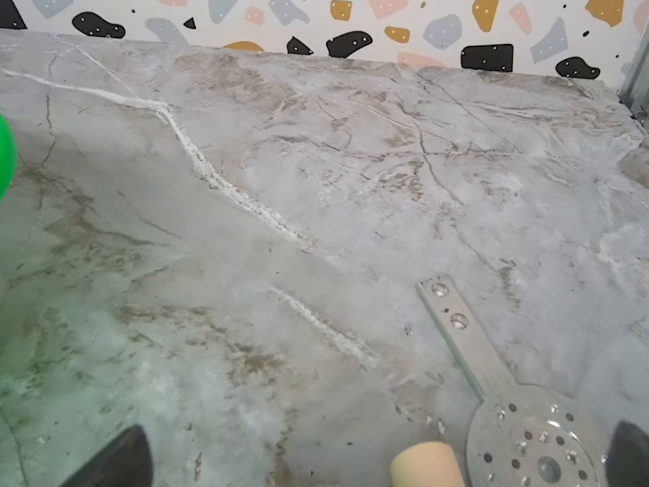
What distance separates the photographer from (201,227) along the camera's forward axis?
0.940 ft

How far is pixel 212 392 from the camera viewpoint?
0.714ft

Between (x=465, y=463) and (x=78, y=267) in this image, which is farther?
(x=78, y=267)

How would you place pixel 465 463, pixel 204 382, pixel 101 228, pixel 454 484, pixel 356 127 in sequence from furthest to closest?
pixel 356 127, pixel 101 228, pixel 204 382, pixel 465 463, pixel 454 484

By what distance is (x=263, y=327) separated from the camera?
24.0cm

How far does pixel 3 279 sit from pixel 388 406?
202mm

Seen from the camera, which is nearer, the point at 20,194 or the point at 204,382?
the point at 204,382

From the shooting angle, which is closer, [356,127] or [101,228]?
[101,228]

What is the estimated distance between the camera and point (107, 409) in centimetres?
21.3

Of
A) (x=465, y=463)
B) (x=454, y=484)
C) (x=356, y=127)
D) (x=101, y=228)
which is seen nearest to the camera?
(x=454, y=484)

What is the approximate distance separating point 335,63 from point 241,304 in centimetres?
27.7

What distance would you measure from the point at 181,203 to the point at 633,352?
0.268m

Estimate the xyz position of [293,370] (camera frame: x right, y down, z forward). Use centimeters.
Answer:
(-1.3, 5.3, 22.4)

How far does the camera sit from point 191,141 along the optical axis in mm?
344

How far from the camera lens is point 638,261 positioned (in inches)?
10.63

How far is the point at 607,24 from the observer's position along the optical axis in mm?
420

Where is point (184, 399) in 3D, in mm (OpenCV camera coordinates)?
(-58, 61, 216)

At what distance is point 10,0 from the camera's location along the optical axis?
46.9cm

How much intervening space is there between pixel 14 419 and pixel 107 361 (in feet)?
0.116

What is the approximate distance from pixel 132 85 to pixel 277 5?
0.510 feet

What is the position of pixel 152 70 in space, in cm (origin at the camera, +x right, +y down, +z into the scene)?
(-14.9, -14.5, 41.5)

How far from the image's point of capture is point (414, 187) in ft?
1.031

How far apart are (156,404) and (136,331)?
0.128 feet
